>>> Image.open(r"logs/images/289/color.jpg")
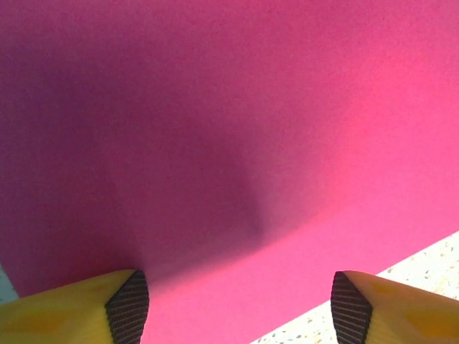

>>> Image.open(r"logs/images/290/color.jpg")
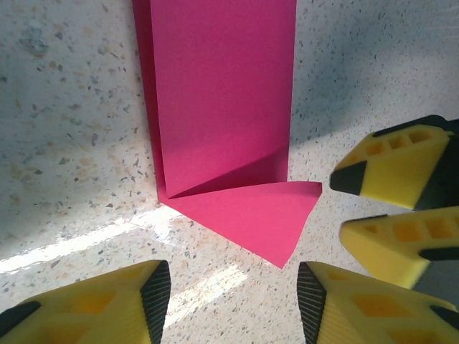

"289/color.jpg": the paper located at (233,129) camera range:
93 mm
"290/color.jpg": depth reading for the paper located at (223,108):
144 mm
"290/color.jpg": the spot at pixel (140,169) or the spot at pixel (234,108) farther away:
The spot at pixel (234,108)
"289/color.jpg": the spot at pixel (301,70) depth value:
95 mm
